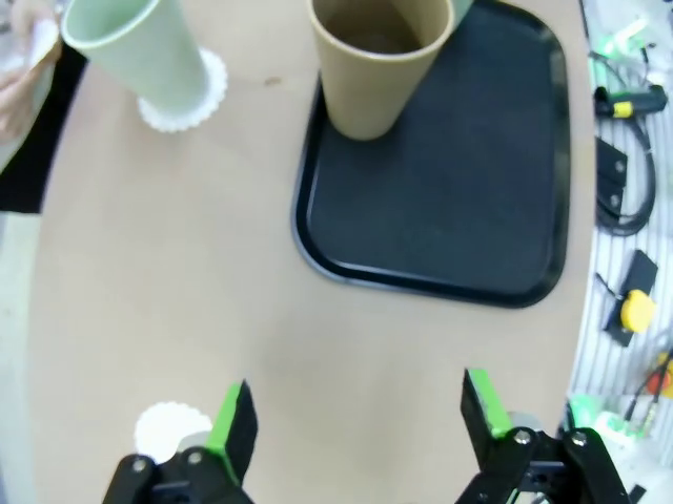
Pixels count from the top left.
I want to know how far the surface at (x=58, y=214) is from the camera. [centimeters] 34.0
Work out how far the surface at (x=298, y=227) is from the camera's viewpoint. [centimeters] 32.9
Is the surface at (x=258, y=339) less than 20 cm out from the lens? no
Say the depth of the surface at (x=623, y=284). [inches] 18.9
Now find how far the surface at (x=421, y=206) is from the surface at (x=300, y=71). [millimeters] 177
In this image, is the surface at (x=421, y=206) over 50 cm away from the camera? no
